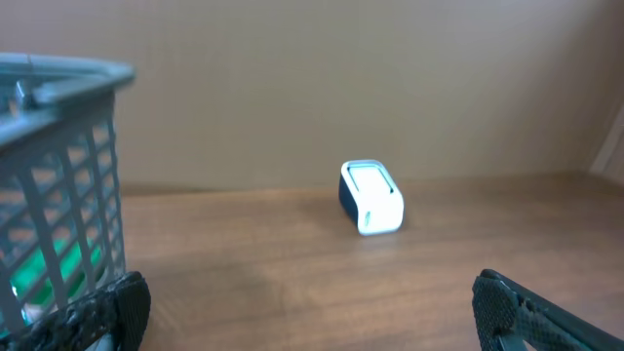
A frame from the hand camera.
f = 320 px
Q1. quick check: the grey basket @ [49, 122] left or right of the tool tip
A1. left

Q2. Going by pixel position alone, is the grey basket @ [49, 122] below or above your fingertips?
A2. above

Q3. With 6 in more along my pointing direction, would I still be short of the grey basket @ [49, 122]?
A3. no

